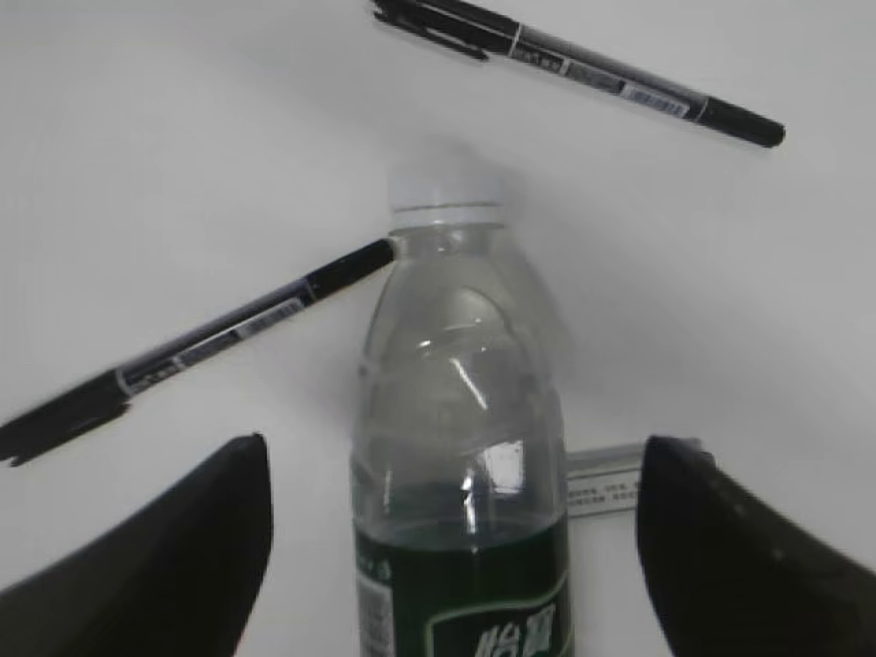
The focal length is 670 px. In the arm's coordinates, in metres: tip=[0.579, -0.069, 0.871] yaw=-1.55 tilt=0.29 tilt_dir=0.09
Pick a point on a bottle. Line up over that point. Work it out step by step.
Bottle: at (435, 349)
Spot straight below the gripper: (452, 380)
Error right in the image ≈ -0.005 m
Error up in the image ≈ 0.009 m
Image right, in the arm's axes = (cos(yaw), sin(yaw)) = (cos(-1.55), sin(-1.55)) = (0.021, -1.000)
Image up, in the arm's axes = (-sin(yaw), cos(yaw)) = (1.000, 0.021)
Move = error right * image right + error up * image up = -0.005 * (0.021, -1.000) + 0.009 * (1.000, 0.021) = (0.009, 0.005) m
Target = tip + move = (0.579, -0.069) + (0.009, 0.005) = (0.588, -0.064) m
Length of the move = sqrt(0.009^2 + 0.005^2) = 0.010 m
Already lined up (within 0.02 m)? 0.010 < 0.02, so yes
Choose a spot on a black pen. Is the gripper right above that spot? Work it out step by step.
Black pen: at (460, 26)
Spot straight below the gripper: (452, 380)
Error right in the image ≈ 0.001 m
Error up in the image ≈ 0.110 m
Image right, in the arm's axes = (cos(yaw), sin(yaw)) = (cos(-1.55), sin(-1.55)) = (0.021, -1.000)
Image up, in the arm's axes = (-sin(yaw), cos(yaw)) = (1.000, 0.021)
Move = error right * image right + error up * image up = 0.001 * (0.021, -1.000) + 0.110 * (1.000, 0.021) = (0.110, 0.001) m
Target = tip + move = (0.579, -0.069) + (0.110, 0.001) = (0.689, -0.068) m
Length of the move = sqrt(0.110^2 + 0.001^2) = 0.110 m
Lined up (within 0.02 m)? 0.110 >= 0.02, so no
